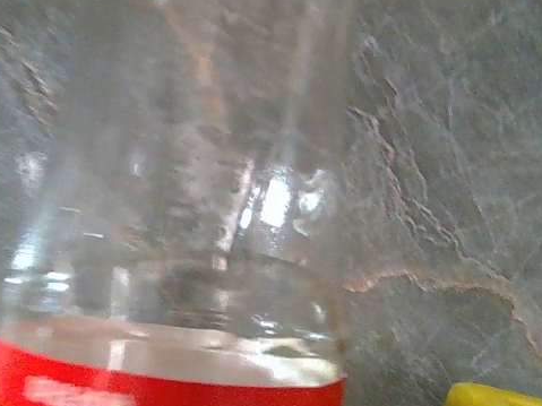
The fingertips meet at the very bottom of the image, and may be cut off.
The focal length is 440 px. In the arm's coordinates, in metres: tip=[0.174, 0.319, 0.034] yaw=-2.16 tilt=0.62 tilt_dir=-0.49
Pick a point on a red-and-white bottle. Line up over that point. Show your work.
Red-and-white bottle: pixel (205, 129)
Where the gripper would land: (230, 390)
Offset right in the image ≈ -0.007 m
Offset up in the image ≈ 0.068 m
Image right, in the arm's axes = (cos(yaw), sin(yaw)) = (cos(-2.16), sin(-2.16)) = (-0.556, -0.831)
Image up, in the arm's axes = (-sin(yaw), cos(yaw)) = (0.831, -0.556)
Move = offset right × image right + offset up × image up = -0.007 × (-0.556, -0.831) + 0.068 × (0.831, -0.556) = (0.060, -0.032) m
New position = tip + move = (0.174, 0.319) + (0.060, -0.032) = (0.234, 0.287) m
Length of the move = √(0.060² + (-0.032)²) = 0.068 m
Already lined up (within 0.02 m)? 0.068 ≥ 0.02, so no
